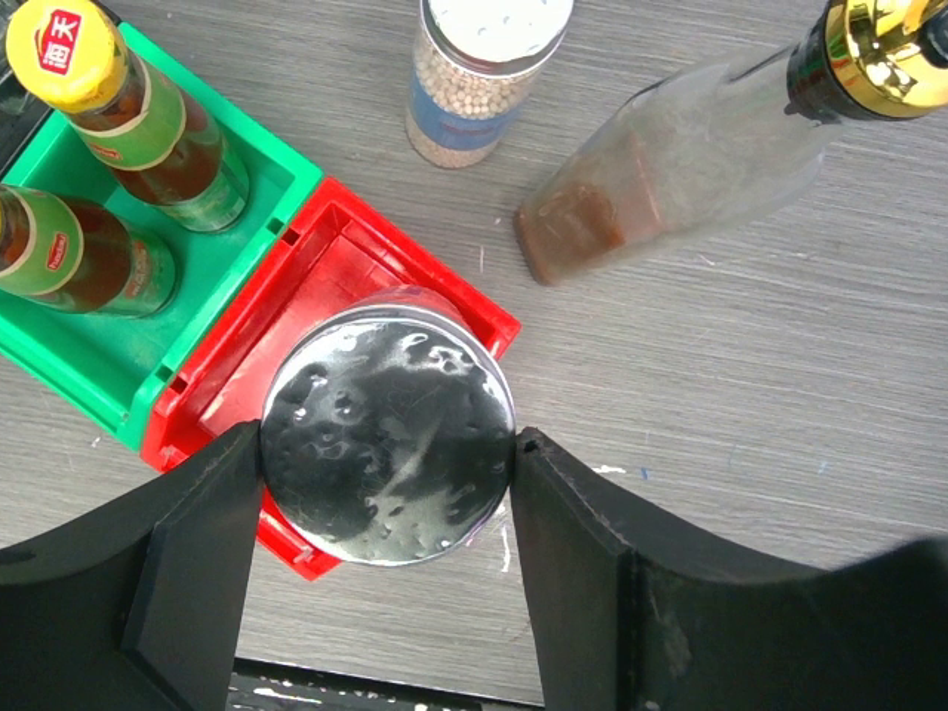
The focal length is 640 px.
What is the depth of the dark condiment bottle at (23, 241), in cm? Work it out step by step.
True size ≈ 3.8 cm
Opposite edges: (8, 291), (39, 192)
Size in the image = √((39 - 8)² + (291 - 192)²) = 104 px
Distance = focal length × true size / size in the image = 640 × 3.8 / 104 = 23.4 cm
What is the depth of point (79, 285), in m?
0.264
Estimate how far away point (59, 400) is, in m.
0.383
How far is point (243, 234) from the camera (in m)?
0.380
